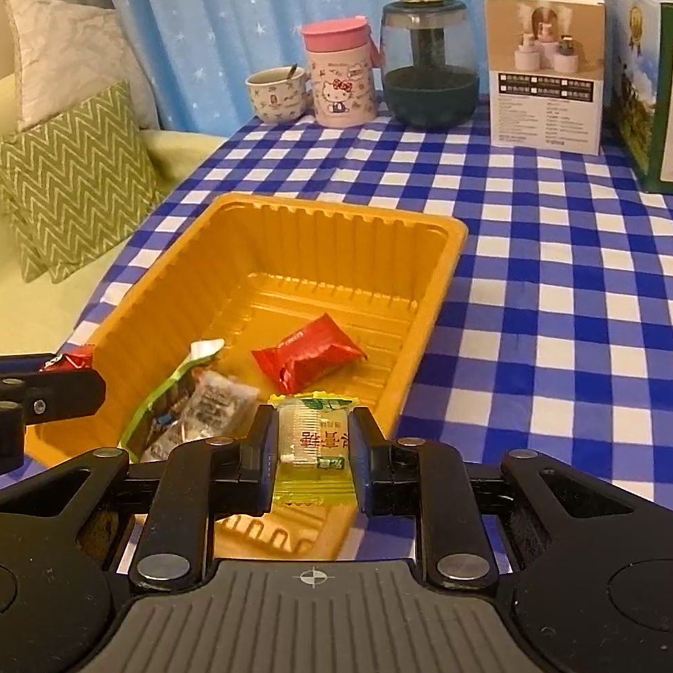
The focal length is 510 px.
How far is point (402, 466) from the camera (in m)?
0.096
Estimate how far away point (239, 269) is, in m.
0.448
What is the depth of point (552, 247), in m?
0.411
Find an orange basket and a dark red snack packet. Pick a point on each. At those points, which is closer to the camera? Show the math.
Orange basket: at (258, 266), depth ~ 45.2 cm
Dark red snack packet: at (312, 353), depth ~ 34.0 cm
Compare the depths: 34.0 < 45.2
Closer: dark red snack packet
